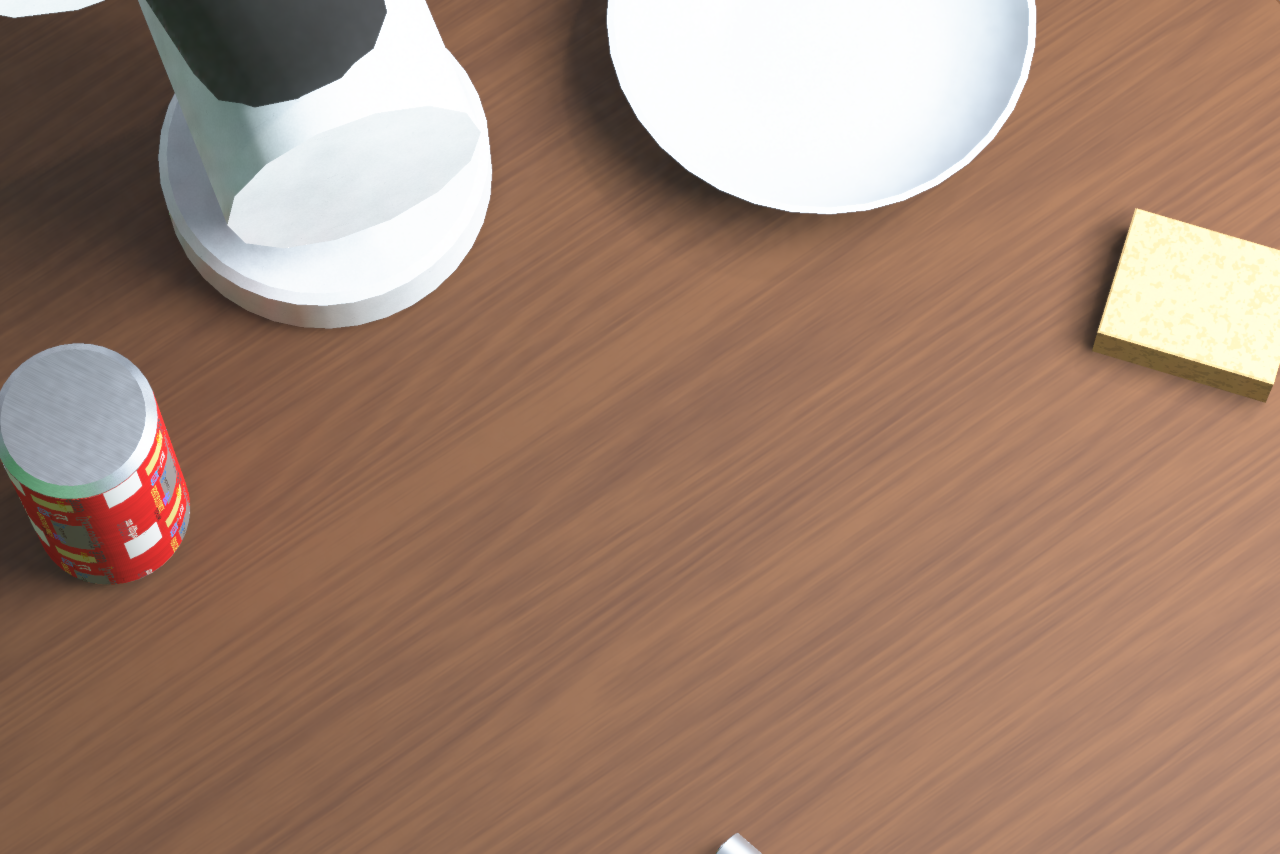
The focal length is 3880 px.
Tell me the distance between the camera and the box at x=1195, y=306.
1.66 m
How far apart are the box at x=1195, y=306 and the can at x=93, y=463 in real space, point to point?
0.48 m
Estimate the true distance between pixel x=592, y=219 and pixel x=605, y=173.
0.02 m
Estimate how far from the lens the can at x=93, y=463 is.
1.54 m
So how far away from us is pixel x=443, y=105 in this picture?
1.54 m
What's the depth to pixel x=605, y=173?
1.71 m
